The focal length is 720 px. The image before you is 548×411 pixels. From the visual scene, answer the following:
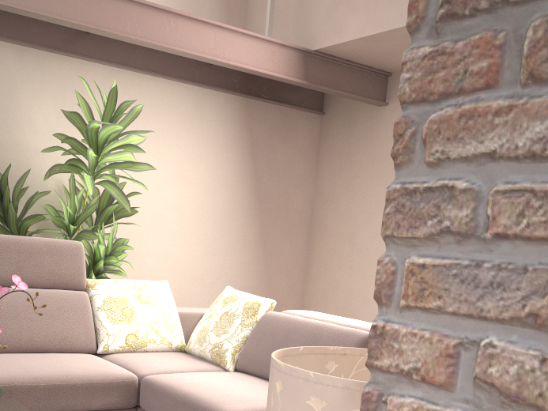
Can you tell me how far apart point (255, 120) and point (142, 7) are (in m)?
1.47

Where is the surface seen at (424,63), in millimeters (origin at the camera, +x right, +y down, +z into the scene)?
(162, -146, 844)

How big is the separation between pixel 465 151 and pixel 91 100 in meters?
4.34

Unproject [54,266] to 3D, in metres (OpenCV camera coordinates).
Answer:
(-1.13, 0.31, 3.74)

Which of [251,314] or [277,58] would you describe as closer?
[251,314]

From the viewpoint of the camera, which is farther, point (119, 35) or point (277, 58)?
point (277, 58)

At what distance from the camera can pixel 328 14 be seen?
15.9ft

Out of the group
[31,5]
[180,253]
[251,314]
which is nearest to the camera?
[251,314]

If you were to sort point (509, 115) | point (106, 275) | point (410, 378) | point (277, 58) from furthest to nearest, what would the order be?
point (277, 58), point (106, 275), point (410, 378), point (509, 115)

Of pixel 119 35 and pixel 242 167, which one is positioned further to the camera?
pixel 242 167

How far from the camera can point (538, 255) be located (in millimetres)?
695

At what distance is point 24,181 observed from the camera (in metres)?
4.26

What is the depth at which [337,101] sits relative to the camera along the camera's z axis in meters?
5.78

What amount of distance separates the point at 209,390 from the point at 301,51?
2640mm

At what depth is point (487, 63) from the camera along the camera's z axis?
77cm

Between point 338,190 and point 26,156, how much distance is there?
2.25 m

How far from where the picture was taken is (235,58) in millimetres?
4640

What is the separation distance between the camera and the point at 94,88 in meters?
4.88

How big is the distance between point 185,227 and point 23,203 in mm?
1134

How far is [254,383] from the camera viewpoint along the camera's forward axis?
124 inches

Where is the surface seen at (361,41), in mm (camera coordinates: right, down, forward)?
(517, -926, 4654)

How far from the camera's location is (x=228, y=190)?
5.44 metres

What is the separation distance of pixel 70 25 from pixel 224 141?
158 centimetres
